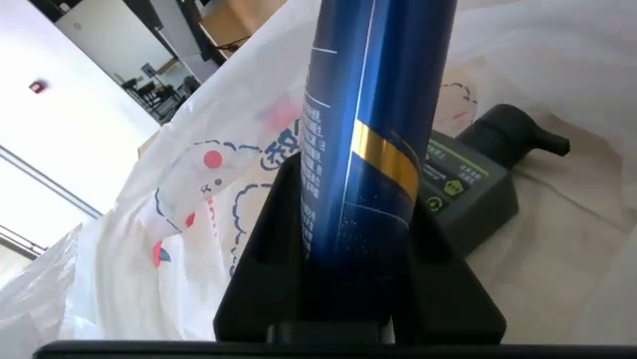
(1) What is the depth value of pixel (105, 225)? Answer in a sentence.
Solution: From the viewpoint of this photo, pixel (105, 225) is 184 millimetres away.
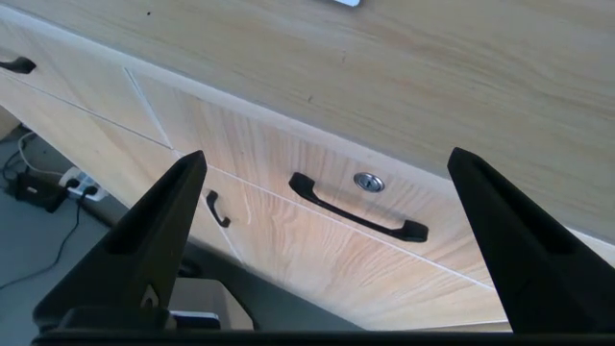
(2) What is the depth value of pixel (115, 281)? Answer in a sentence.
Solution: From the viewpoint of this photo, pixel (115, 281) is 67 millimetres away.
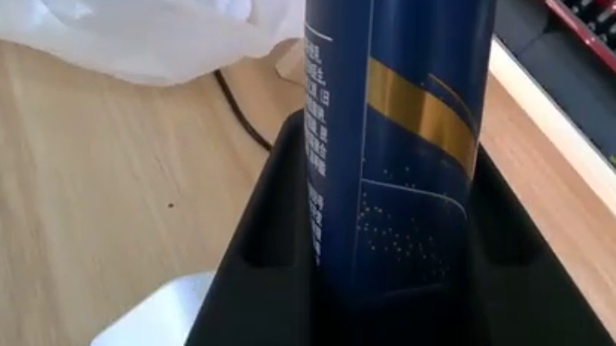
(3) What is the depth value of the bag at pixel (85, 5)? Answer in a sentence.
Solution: From the viewpoint of this photo, the bag at pixel (85, 5) is 262 millimetres away.
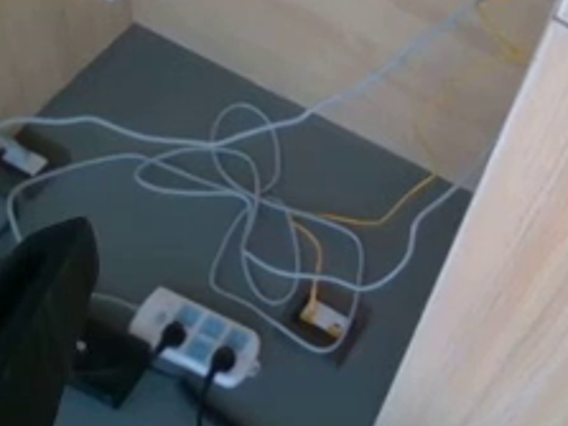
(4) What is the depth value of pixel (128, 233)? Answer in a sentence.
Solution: From the viewpoint of this photo, pixel (128, 233) is 1138 millimetres away.
